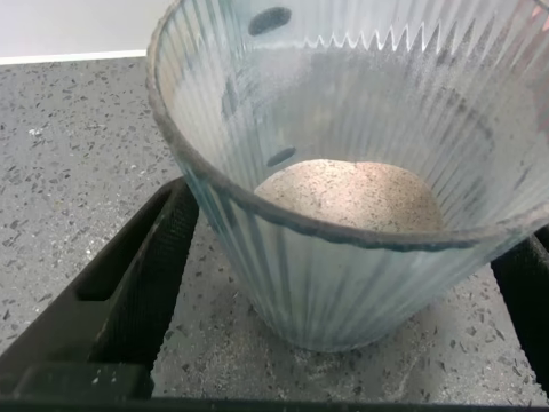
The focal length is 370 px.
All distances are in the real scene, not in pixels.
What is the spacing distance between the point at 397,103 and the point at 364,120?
0.017 metres

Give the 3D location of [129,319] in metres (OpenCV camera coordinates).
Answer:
(-0.030, 0.024, 0.079)

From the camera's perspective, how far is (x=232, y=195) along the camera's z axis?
0.053 m

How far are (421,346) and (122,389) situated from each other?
0.118 m

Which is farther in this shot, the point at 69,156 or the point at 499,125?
the point at 69,156

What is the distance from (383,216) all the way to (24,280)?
15.4 centimetres

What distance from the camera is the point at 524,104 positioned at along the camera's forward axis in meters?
0.086

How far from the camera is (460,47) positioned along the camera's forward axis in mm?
101

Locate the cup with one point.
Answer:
(367, 275)

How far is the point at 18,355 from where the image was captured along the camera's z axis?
0.067m

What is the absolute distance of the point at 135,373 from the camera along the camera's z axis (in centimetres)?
6.2

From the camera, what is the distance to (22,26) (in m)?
0.225

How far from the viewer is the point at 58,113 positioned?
21.6 centimetres

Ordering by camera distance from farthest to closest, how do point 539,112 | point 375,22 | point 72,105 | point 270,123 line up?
point 72,105 > point 270,123 > point 375,22 > point 539,112

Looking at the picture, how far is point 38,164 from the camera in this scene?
0.644 feet

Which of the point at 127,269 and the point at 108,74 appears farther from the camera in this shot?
the point at 108,74

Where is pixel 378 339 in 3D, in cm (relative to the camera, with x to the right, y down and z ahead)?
(3.7, 4.8, 13.0)

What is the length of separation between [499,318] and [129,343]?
14.0 centimetres
